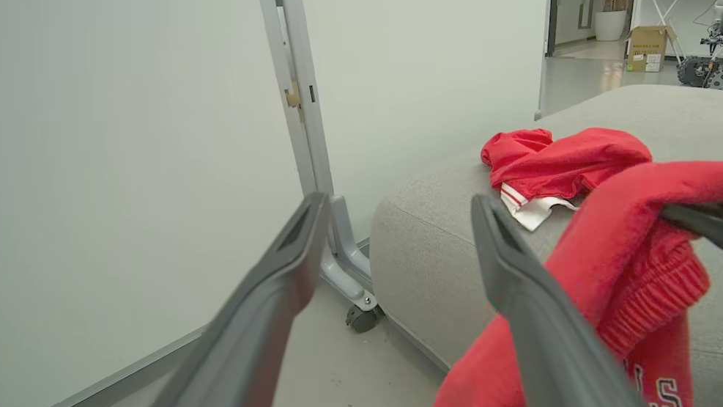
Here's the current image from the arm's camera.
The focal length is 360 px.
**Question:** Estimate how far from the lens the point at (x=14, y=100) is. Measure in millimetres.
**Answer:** Depth: 492 millimetres.

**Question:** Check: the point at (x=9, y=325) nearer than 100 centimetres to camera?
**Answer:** yes

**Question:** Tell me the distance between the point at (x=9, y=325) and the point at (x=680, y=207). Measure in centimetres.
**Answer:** Around 82 centimetres, point to point.

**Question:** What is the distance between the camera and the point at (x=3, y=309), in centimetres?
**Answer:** Somewhere near 56 centimetres.

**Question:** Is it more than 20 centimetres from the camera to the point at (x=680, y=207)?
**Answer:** no

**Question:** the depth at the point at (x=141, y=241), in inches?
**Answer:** Around 26 inches.

